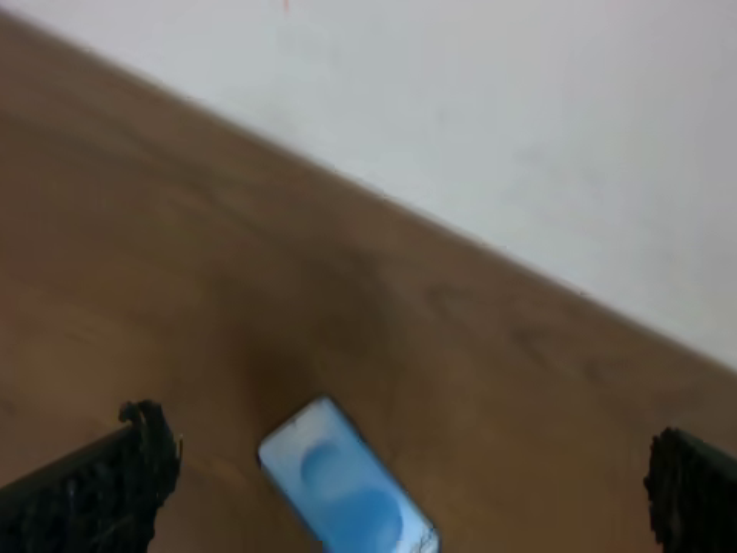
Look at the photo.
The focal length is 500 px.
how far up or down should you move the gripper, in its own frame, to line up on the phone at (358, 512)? It's 265 mm down in the gripper's frame.
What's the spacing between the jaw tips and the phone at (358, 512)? About 334 mm from the phone at (358, 512).
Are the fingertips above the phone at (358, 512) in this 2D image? Yes.
